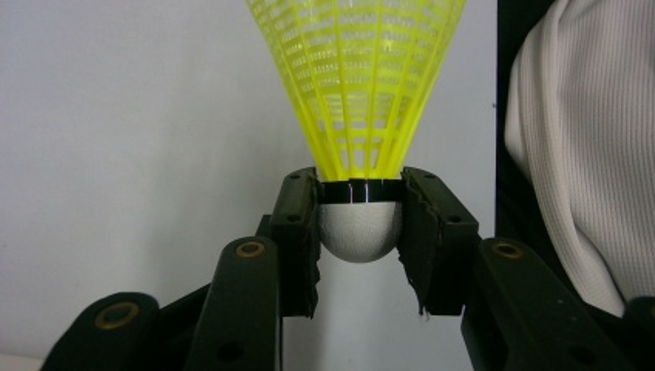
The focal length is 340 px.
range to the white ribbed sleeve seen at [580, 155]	215 millimetres
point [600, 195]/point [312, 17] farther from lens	Point [600, 195]
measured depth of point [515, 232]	234 millimetres
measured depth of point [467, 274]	76 millimetres
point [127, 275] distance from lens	171 millimetres
